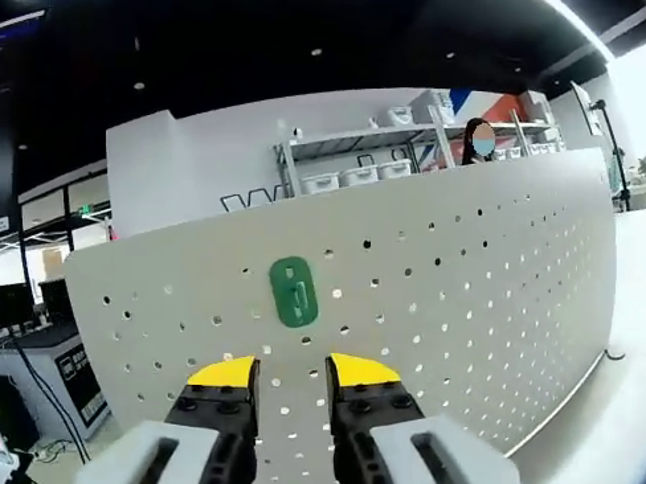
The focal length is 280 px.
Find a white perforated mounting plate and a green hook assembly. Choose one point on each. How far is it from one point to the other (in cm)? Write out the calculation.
White perforated mounting plate: pixel (460, 282), depth ≈ 17.8 cm
Green hook assembly: pixel (294, 291), depth ≈ 16.8 cm
Difference in the image plane ≈ 12.4 cm
Depth difference = 17.8 - 16.8 = 1.0 cm
Straight-line distance = √(difference in the image plane² + depth difference²) = √(12.4² + 1.0²) = 12.4 cm
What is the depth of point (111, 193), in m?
2.39
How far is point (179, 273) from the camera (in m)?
0.16
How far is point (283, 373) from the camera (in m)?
0.17
